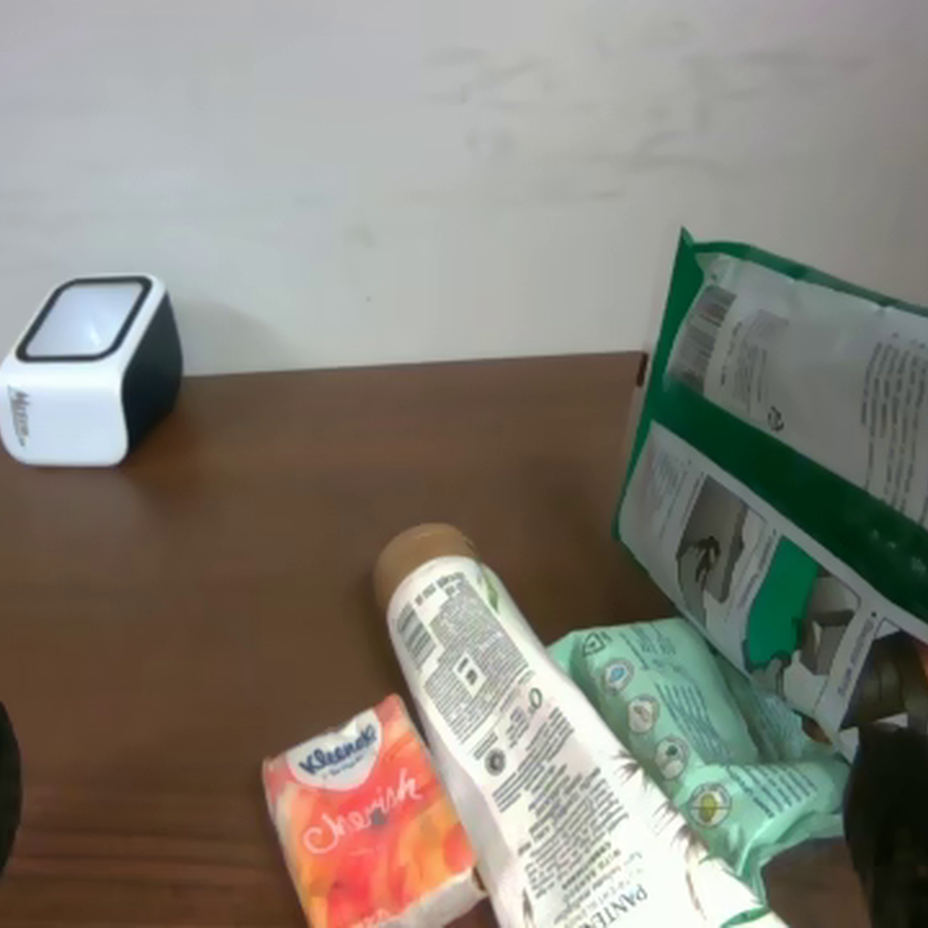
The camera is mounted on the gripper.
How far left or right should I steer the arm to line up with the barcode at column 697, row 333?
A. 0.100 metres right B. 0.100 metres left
A.
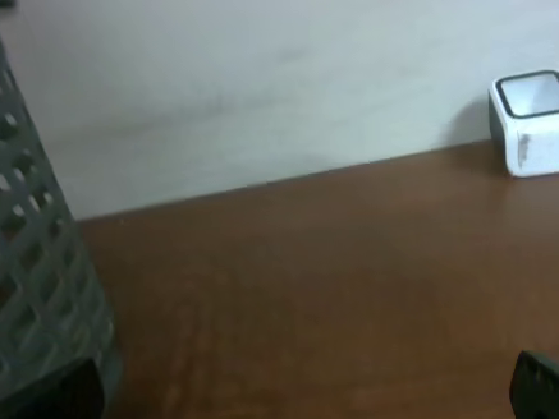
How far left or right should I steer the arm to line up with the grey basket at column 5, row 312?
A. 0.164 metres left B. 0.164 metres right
A.
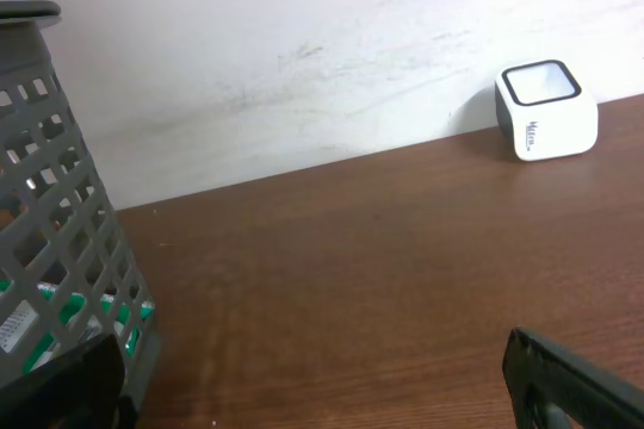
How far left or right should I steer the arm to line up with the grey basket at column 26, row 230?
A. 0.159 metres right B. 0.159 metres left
B.
